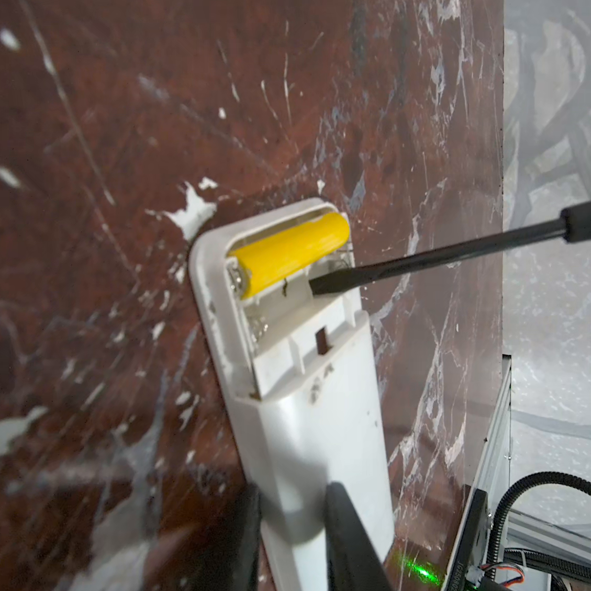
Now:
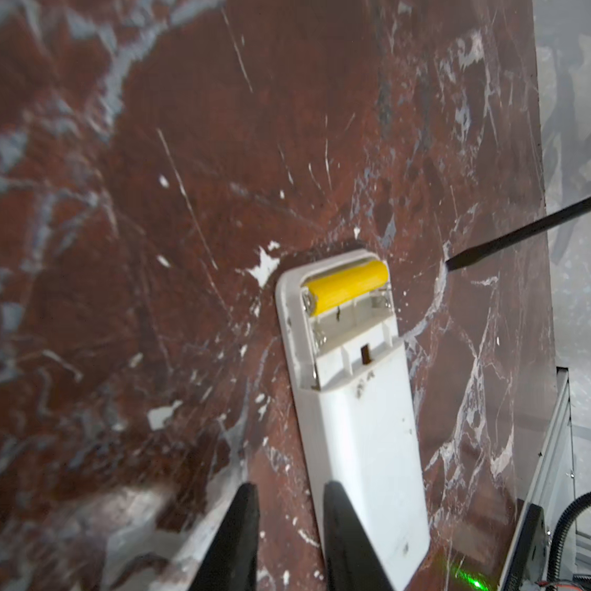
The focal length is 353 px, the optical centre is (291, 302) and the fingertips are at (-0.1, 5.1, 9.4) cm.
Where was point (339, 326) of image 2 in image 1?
[287, 303]
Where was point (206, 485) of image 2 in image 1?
[91, 530]
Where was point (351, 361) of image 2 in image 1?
[302, 354]
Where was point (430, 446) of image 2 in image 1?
[392, 441]
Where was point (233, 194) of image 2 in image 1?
[143, 94]
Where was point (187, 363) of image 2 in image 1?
[57, 347]
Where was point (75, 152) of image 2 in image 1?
out of view
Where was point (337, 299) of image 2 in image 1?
[283, 270]
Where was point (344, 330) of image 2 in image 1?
[293, 308]
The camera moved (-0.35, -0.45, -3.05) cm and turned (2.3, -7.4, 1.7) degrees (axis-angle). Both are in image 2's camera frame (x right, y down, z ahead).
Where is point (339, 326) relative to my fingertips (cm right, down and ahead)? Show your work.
In image 1: (287, 303)
Lens distortion: small, but non-square pixels can throw off triangulation
Depth ~ 11.8 cm
Right of the camera = (x - centre x) * depth / focal length = (339 - 291) * 11.8 / 353 = 1.6 cm
Down from the camera = (y - centre y) * depth / focal length = (326 - 302) * 11.8 / 353 = 0.8 cm
From the fingertips = (right, down, depth) - fingertips = (1.6, 0.8, 11.8) - (-0.1, 5.1, 9.4) = (1.7, -4.3, 2.4) cm
Between the fingers? no
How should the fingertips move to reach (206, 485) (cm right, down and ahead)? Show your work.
In image 1: (91, 530)
Lens distortion: small
Without the rotation = (91, 530) rotated by (-2.3, 7.4, -1.7) degrees = (150, 541)
Shift in x = 150 - 206 = -56 px
Pixels from centre = 150 - 291 = -141 px
Depth = (focal length * move right - pixels from centre * move ahead) / shift = (353 * (-0.35) - (-141) * (-3.05)) / (-56) = (-123.55 - 430.05) / (-56) = -553.6 / (-56) = 9.9 cm
Right of the camera ~ -2.4 cm
Down from the camera ~ 4.8 cm
From the fingertips = (right, down, depth) - fingertips = (-2.4, 4.8, 9.9) - (-0.1, 5.1, 9.4) = (-2.3, -0.3, 0.5) cm
Between the fingers? maybe
